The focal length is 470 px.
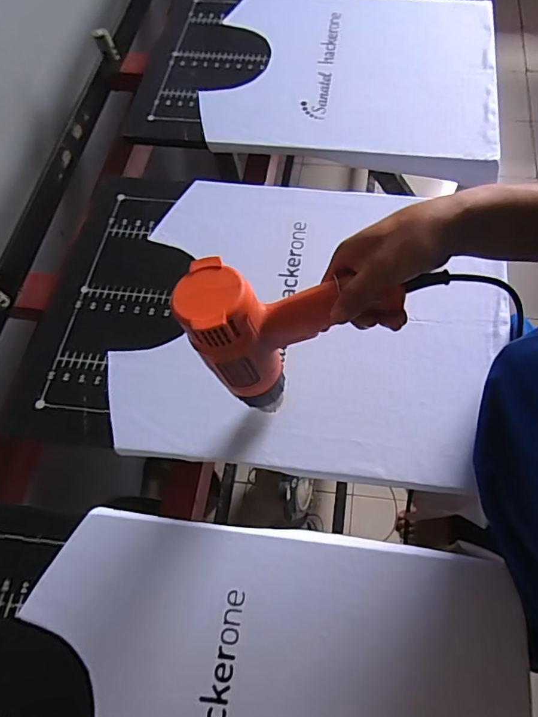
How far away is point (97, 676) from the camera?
1.626 feet

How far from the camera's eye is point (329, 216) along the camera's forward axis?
666mm

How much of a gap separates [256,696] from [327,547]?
0.143 m

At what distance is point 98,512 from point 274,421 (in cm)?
21.1

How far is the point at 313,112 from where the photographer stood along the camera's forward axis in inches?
29.19

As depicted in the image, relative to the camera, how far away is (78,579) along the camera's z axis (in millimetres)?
529

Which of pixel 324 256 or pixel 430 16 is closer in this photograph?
pixel 324 256

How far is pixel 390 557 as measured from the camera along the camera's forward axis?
1.612ft

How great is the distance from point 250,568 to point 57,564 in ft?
0.662

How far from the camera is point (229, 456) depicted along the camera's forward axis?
55.3 cm

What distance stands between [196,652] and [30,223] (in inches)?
23.74

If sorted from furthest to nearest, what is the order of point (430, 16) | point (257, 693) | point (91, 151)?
point (91, 151) → point (430, 16) → point (257, 693)

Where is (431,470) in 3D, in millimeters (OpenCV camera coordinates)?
(183, 120, 512)

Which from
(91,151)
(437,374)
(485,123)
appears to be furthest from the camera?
(91,151)

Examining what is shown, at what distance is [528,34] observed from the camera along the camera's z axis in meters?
2.083

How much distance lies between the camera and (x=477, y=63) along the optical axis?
29.15 inches

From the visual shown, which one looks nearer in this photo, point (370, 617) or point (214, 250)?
point (370, 617)

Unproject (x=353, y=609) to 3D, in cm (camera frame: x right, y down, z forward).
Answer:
(9.0, 24.8, 48.8)

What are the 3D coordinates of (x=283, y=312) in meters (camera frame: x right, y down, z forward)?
(0.015, -0.041, 0.393)

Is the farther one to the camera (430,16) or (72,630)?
(430,16)

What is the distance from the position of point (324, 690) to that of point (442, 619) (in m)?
0.130

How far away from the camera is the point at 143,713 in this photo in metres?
0.477

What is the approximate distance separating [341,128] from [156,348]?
0.452m
